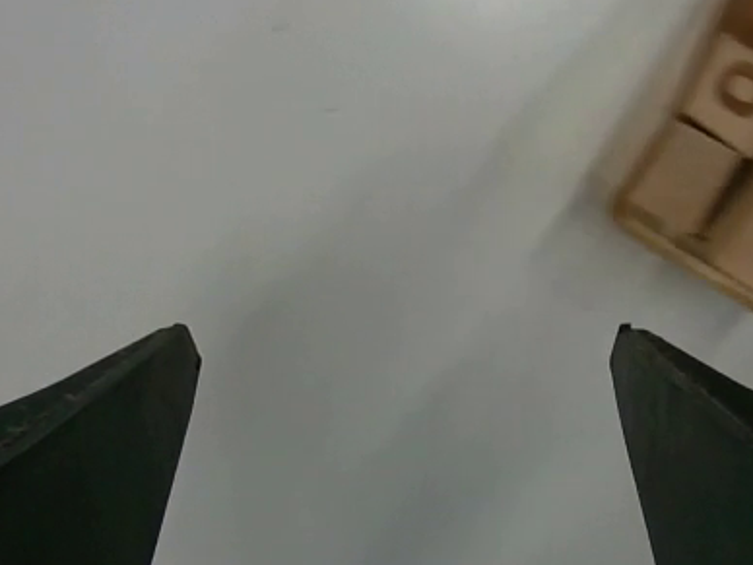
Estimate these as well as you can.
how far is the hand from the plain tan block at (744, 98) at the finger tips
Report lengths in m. 0.143 meters.
